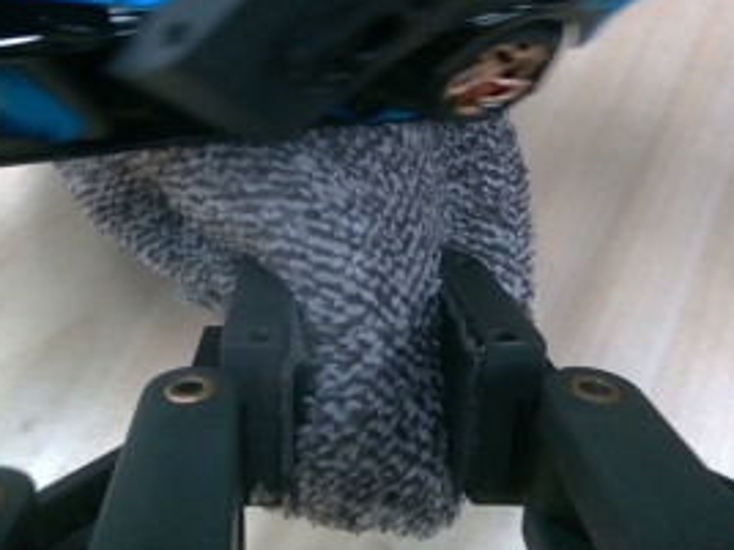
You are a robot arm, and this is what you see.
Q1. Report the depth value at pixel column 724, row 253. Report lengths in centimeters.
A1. 19.3 cm, roughly.

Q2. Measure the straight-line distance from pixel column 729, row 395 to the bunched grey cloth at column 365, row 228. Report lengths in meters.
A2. ~0.138 m

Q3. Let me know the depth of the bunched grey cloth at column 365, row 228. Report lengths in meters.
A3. 0.085 m from the camera.

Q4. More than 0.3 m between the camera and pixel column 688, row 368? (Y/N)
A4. N

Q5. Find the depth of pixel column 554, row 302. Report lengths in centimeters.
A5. Maybe 17.3 cm.

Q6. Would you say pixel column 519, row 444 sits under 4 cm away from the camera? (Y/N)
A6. N

